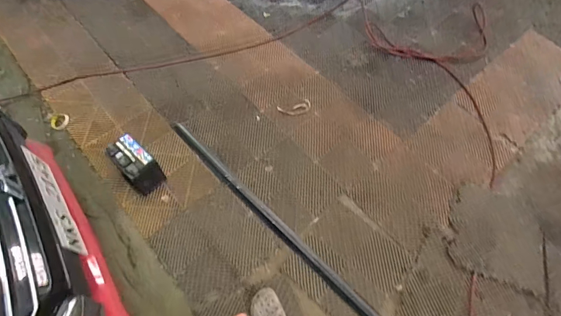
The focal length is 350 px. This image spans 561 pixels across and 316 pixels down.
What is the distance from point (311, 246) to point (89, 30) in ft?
5.871

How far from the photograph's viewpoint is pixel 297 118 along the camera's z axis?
176.6cm

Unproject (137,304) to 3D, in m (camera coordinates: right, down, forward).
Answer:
(-0.559, 0.571, 1.346)

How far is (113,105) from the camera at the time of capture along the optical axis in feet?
5.931

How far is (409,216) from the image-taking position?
4.970 feet

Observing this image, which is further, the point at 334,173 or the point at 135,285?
the point at 334,173

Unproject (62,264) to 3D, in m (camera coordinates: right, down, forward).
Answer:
(-0.562, 0.276, 0.896)

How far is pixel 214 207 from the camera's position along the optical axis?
1.537 metres

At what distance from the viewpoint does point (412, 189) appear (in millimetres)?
1572

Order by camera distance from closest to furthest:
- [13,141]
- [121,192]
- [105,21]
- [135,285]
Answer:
[13,141] → [135,285] → [121,192] → [105,21]

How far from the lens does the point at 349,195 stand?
5.119 feet

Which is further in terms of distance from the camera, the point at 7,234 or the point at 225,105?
the point at 225,105

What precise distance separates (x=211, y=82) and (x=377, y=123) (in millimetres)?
908

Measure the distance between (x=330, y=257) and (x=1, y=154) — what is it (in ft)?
3.751

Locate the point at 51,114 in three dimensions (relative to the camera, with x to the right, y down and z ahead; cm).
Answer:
(-115.0, -21.5, 176.7)

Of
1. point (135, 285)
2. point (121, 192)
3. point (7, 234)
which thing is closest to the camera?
point (7, 234)

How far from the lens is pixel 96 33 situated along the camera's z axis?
6.742ft

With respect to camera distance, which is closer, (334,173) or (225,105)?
(334,173)

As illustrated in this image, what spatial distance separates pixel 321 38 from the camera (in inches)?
74.72

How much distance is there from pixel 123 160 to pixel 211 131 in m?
0.452

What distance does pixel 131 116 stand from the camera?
179.1cm

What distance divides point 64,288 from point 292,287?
798 millimetres

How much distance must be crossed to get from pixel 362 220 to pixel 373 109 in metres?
0.611
